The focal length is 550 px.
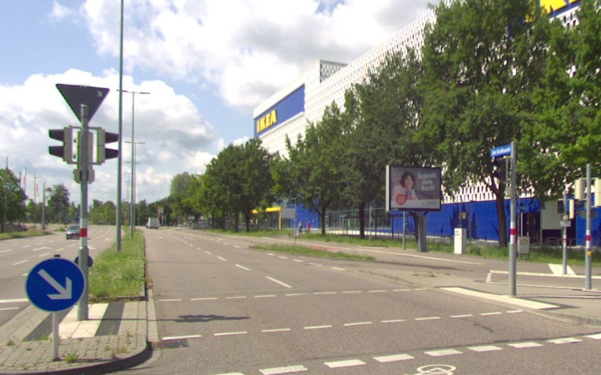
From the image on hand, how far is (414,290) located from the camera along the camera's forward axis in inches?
612

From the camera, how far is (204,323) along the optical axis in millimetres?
10660

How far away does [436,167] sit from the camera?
4207 centimetres

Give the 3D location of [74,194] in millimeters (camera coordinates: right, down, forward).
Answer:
(-3647, 124, 9406)

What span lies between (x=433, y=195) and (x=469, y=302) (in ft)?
72.1

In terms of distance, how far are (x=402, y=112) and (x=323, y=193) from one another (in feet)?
49.6

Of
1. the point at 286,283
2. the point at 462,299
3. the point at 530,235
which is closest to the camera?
the point at 462,299

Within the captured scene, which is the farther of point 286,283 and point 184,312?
point 286,283

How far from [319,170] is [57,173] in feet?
156

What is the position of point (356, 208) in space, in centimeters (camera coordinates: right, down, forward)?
(590, 214, 5652)

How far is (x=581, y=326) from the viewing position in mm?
9324

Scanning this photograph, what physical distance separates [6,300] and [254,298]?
6.48m

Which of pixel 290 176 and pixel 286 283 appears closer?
pixel 286 283

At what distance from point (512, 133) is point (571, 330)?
2509 cm

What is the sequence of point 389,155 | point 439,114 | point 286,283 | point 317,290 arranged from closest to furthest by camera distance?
point 317,290
point 286,283
point 439,114
point 389,155

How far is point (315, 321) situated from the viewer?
10.8 meters

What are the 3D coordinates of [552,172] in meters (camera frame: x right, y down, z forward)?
(13.57, -0.82, 28.60)

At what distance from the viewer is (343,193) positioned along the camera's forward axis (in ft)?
190

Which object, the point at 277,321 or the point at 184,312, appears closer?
the point at 277,321

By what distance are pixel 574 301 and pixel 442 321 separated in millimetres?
5651

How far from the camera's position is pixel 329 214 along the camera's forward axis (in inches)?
2783

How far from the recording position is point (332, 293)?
15726 mm

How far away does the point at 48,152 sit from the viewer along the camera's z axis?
945cm
